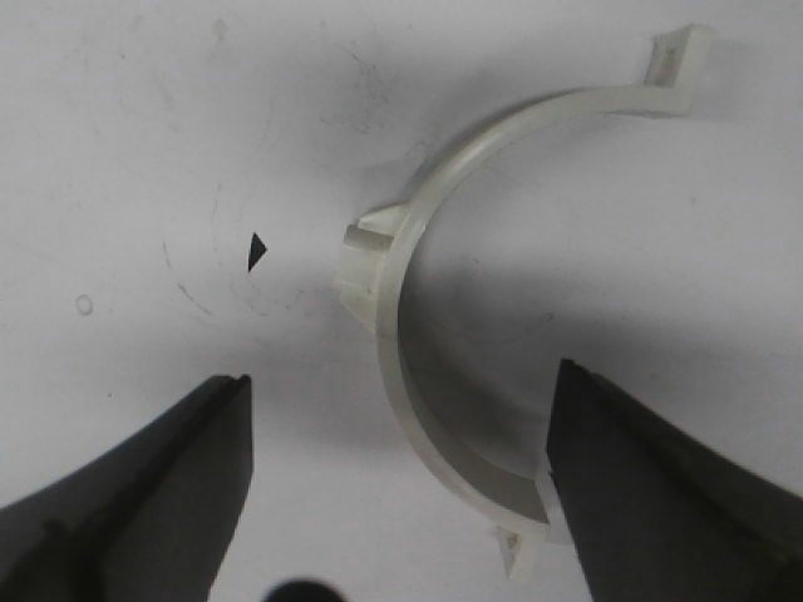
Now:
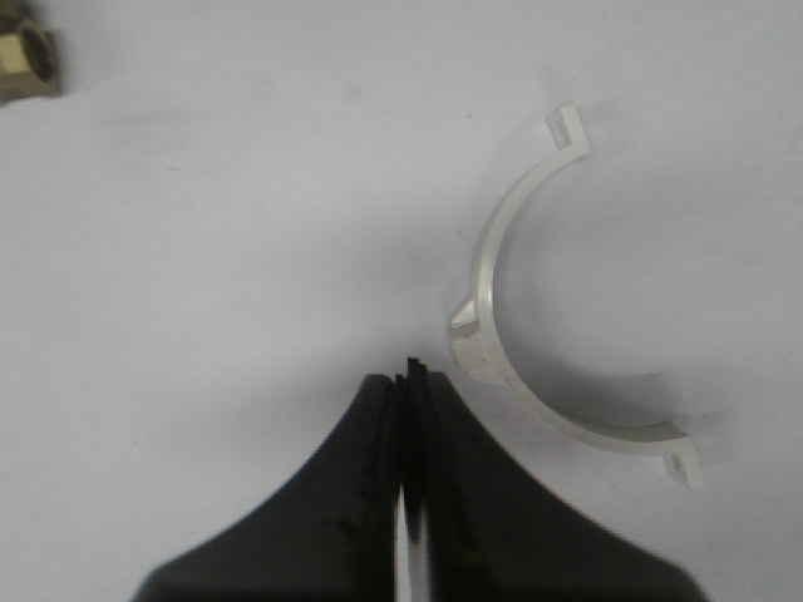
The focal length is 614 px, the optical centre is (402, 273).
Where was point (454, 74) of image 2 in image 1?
out of view
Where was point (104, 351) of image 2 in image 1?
out of view
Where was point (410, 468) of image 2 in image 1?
on the gripper
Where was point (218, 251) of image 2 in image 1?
out of view
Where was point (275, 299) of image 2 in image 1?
out of view
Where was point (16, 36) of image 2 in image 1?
out of view
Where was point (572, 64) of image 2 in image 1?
out of view
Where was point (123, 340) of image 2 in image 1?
out of view
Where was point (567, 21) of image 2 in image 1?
out of view
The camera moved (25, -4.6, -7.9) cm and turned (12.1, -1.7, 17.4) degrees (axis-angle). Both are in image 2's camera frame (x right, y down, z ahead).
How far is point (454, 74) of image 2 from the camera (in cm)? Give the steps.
In image 1: out of view, so can't triangulate
Depth ≈ 25.1 cm
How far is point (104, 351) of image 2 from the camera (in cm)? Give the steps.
In image 1: out of view, so can't triangulate
Depth ≈ 25.2 cm
